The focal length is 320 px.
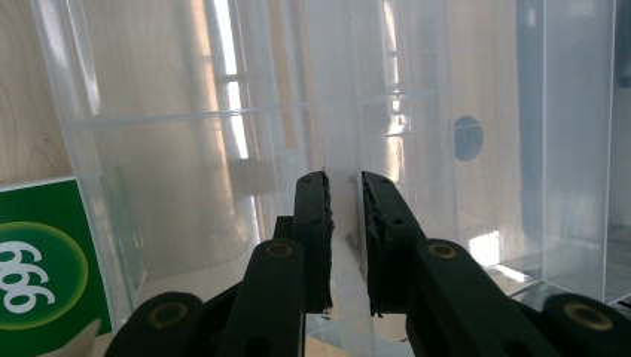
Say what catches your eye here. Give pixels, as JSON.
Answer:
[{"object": "thin clear wall", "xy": [343, 223]}]

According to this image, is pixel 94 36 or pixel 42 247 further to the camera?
pixel 94 36

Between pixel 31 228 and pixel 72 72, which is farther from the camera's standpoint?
pixel 72 72

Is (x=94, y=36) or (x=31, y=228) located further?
(x=94, y=36)

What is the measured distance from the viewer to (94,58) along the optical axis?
21.9 centimetres

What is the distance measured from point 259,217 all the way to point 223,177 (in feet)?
0.140

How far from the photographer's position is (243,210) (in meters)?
0.257

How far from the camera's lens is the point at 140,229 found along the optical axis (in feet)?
0.771

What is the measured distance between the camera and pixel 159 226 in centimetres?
24.1

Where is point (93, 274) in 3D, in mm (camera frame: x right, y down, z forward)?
(-116, 50, 168)

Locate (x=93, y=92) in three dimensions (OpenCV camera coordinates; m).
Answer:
(-0.154, -0.059, 0.222)

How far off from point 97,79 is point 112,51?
0.022 meters

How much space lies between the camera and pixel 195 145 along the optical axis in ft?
0.803

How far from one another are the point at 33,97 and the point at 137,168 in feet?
0.255

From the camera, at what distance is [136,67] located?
0.227m

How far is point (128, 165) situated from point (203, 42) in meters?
0.106

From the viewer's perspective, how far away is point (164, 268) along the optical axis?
24.2 cm

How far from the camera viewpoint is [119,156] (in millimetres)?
231
